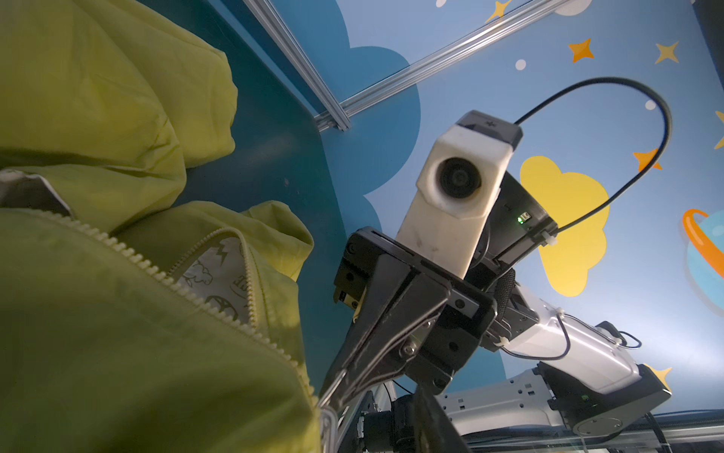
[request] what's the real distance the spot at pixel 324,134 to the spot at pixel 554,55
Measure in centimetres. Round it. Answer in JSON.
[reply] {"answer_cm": 64}
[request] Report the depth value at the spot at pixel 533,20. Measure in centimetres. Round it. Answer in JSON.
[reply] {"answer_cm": 65}
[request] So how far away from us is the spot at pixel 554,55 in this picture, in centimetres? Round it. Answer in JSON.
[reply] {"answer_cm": 64}
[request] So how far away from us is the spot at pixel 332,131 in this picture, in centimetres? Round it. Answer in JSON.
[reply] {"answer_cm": 80}
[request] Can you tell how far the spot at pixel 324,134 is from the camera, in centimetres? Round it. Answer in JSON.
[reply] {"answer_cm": 81}
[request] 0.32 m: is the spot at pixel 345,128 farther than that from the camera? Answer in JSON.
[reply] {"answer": true}
